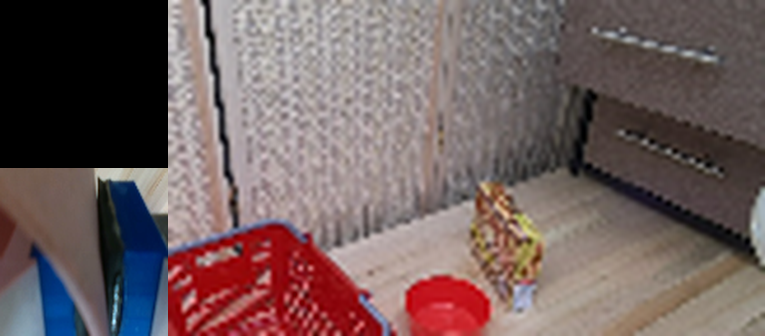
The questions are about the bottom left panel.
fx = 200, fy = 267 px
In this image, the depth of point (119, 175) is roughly 67.0cm.
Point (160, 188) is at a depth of 69.8cm.
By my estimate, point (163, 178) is 68.5cm from the camera.
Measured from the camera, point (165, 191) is 70.5cm away.
